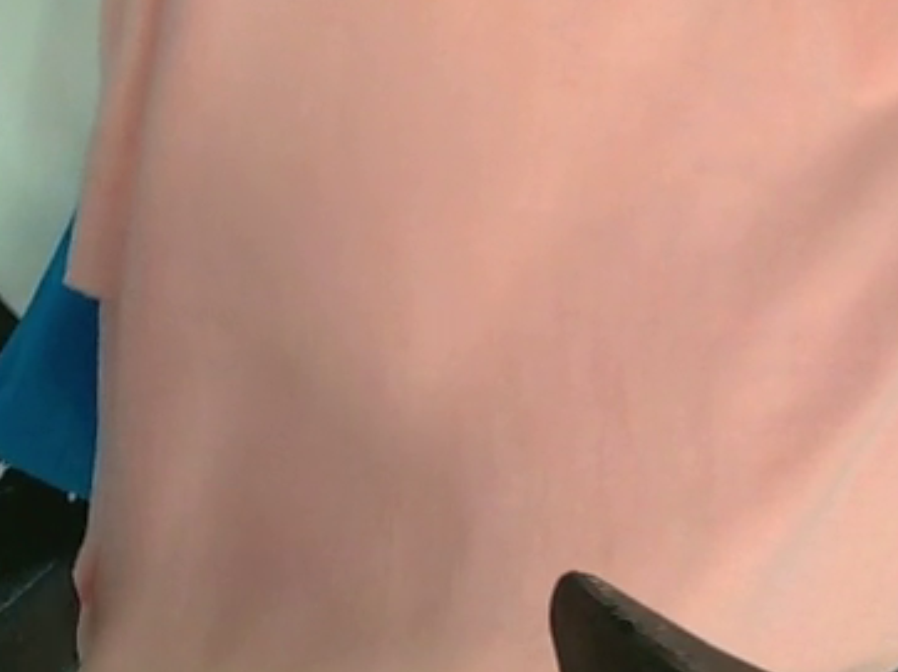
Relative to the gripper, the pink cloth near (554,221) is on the right.
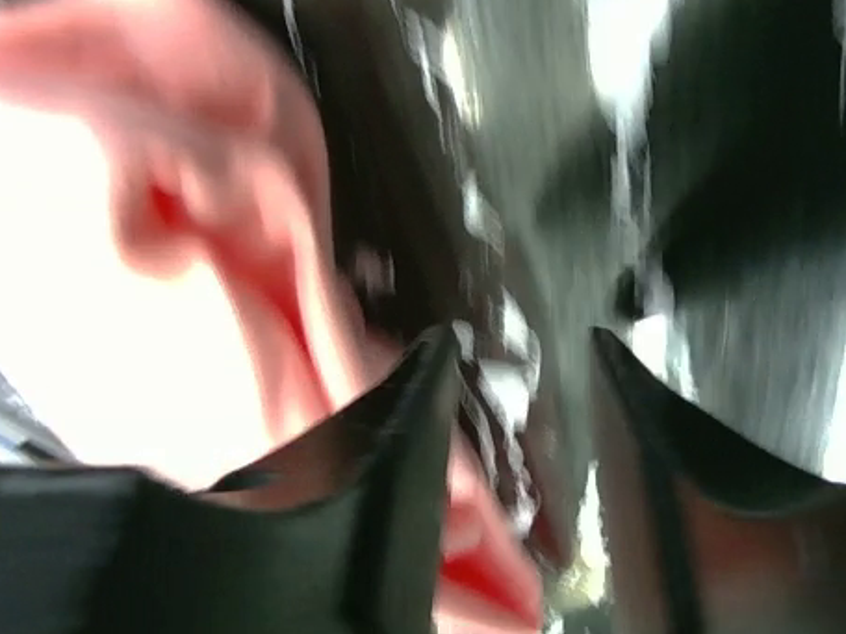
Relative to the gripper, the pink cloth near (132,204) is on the left.
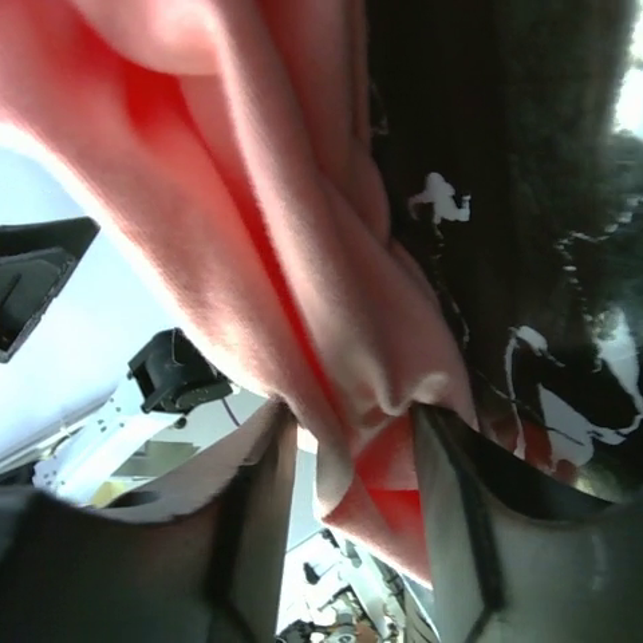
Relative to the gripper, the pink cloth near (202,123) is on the left.
